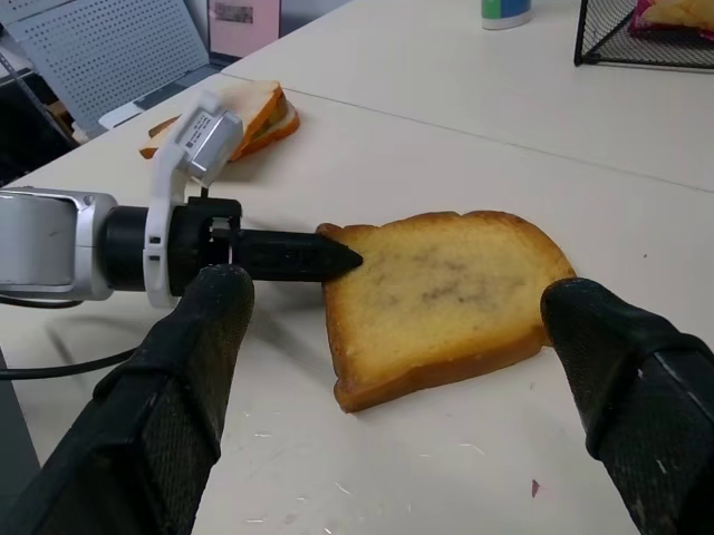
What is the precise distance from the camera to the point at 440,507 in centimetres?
18.4

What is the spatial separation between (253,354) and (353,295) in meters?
0.069

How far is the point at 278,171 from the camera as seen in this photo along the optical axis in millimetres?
418

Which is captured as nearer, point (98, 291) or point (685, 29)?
point (98, 291)

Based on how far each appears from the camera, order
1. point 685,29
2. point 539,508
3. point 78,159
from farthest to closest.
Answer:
1. point 78,159
2. point 685,29
3. point 539,508

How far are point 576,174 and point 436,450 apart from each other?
22.6 centimetres

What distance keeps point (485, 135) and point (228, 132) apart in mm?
236

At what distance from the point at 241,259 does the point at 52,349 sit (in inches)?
6.86

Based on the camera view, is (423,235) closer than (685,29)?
Yes

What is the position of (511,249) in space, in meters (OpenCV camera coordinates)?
(0.091, -0.011, 0.251)

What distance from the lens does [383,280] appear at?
0.843 ft

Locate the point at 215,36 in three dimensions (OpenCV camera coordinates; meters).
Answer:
(-0.353, -0.602, 1.131)

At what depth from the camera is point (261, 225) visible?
35.7 cm

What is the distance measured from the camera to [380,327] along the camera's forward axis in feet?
0.765

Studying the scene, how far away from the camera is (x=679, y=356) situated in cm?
6.6

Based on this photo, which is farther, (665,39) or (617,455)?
(665,39)

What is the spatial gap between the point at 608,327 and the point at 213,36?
4.249 ft

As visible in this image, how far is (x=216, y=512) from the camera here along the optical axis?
204 mm

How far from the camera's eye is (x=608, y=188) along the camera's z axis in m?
0.298

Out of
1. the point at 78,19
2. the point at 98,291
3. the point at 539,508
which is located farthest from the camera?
the point at 78,19

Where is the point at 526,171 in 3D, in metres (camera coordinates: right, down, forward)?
(0.131, -0.073, 0.331)

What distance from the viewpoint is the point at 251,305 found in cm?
10.4

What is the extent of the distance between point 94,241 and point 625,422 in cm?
23.3
